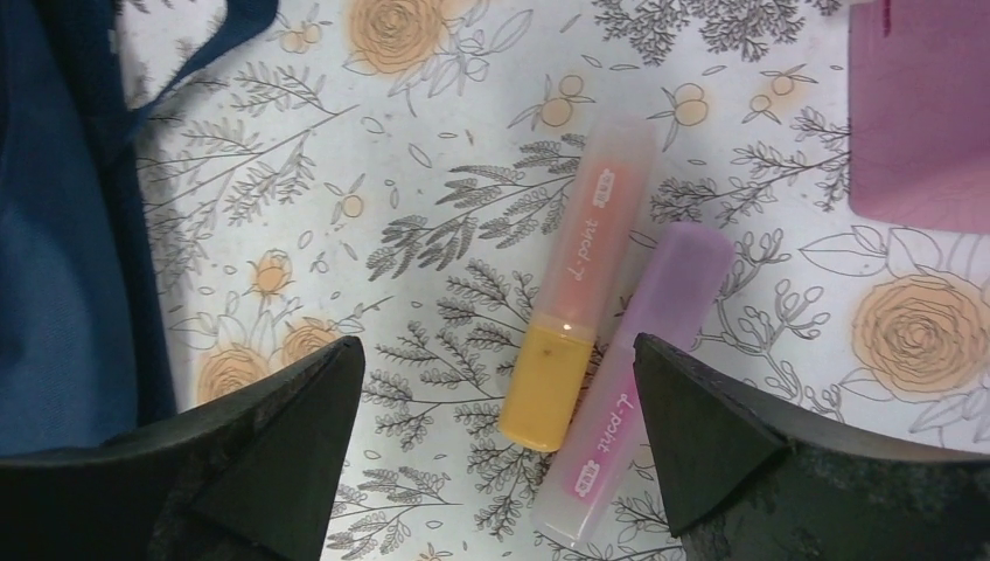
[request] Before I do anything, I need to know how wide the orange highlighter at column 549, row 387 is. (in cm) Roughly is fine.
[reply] Roughly 2 centimetres
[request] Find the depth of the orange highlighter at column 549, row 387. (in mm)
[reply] Roughly 172 millimetres
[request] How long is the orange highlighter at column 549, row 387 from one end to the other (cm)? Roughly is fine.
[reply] Roughly 12 centimetres
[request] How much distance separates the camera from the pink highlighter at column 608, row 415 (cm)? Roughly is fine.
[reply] Roughly 17 centimetres
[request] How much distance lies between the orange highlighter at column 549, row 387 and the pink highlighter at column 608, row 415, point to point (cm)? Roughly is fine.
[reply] Roughly 2 centimetres
